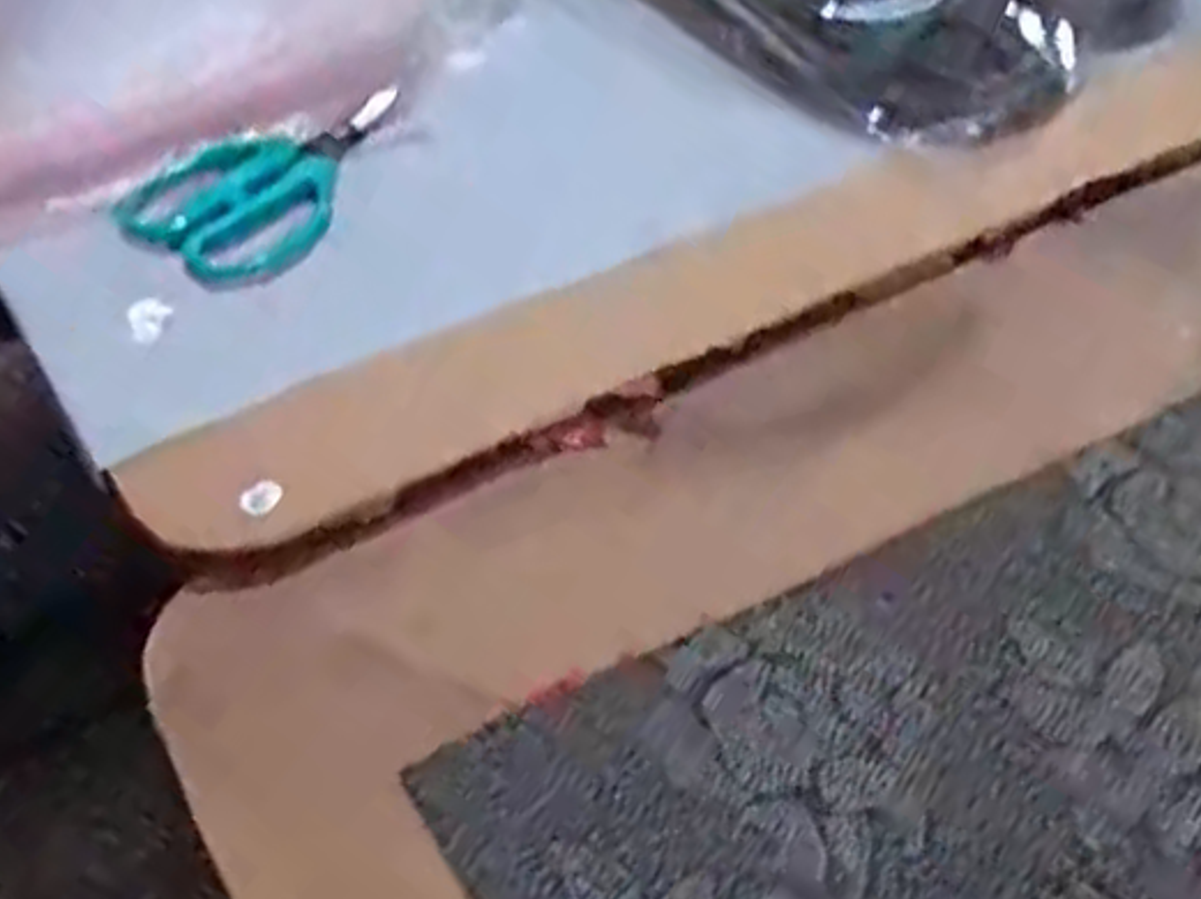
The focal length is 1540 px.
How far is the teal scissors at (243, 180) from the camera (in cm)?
65.6
